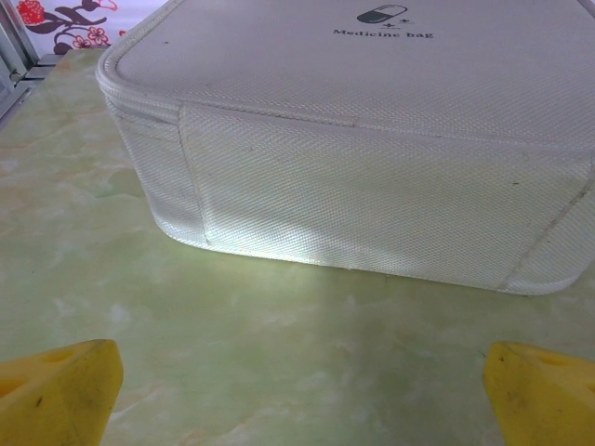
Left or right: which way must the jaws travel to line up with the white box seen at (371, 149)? The white box seen at (371, 149)? right.
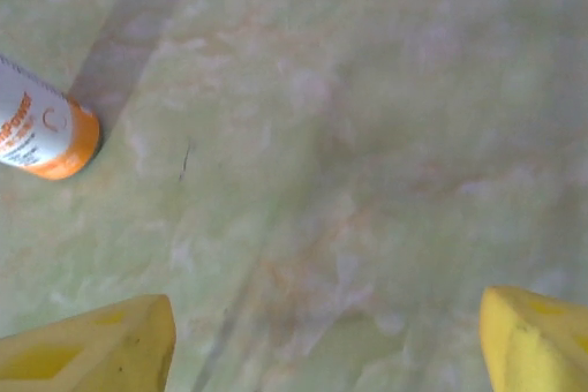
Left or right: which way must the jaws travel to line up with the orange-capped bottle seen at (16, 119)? The orange-capped bottle seen at (16, 119)? left.
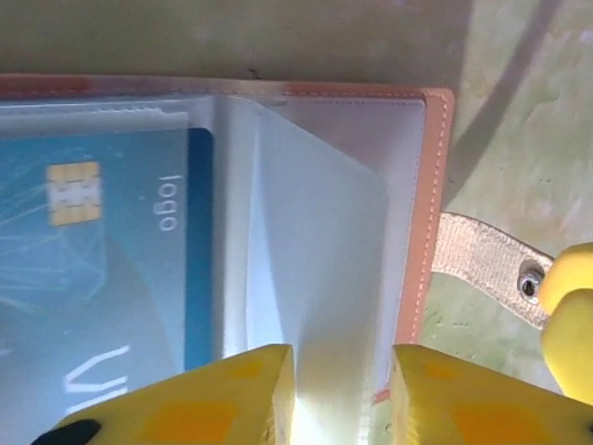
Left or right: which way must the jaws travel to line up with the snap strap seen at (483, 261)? The snap strap seen at (483, 261)? right.
